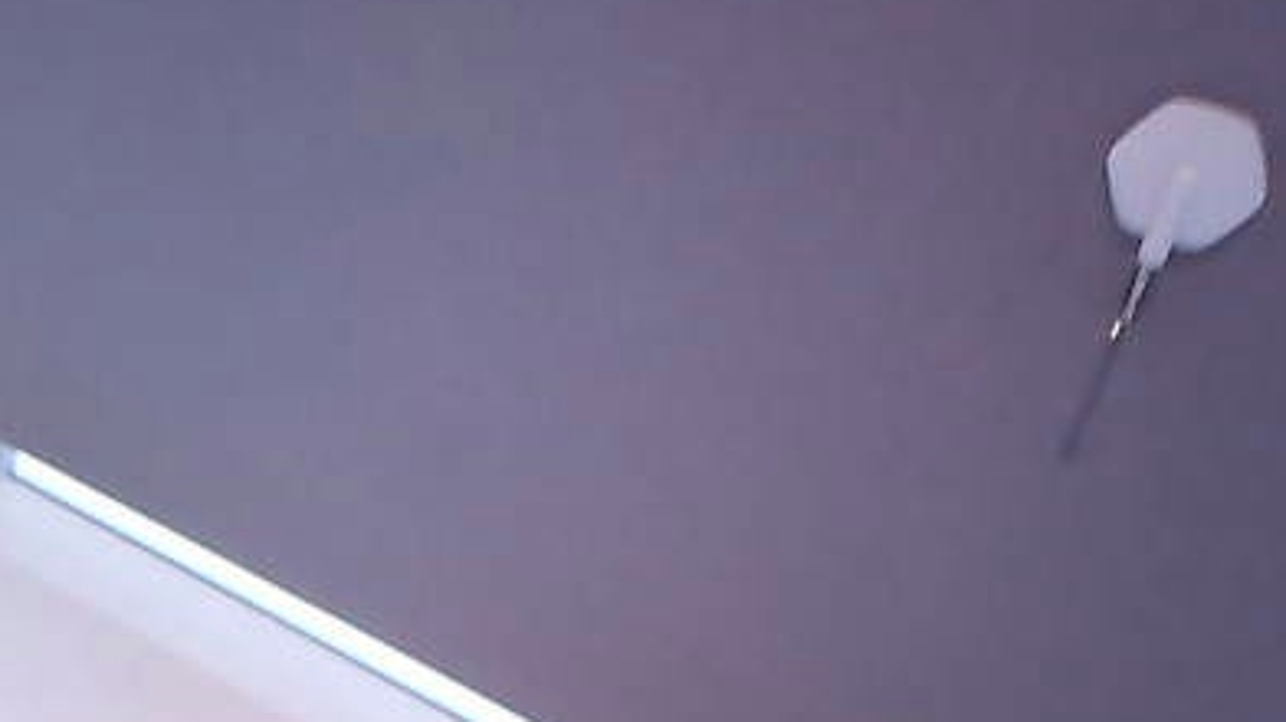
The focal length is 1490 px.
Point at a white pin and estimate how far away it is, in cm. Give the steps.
Location: (1182, 172)
Endpoints: (1110, 153), (1201, 252)
Span in the image = √((1201 - 1110)² + (252 - 153)²) = 134 px
Physical span ≈ 2.8 cm
Distance = focal length × physical span / span in the image = 1490 × 2.8 / 134 = 31.1 cm
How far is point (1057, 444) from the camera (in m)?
0.346
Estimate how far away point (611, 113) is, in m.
0.357
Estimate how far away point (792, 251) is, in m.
0.353
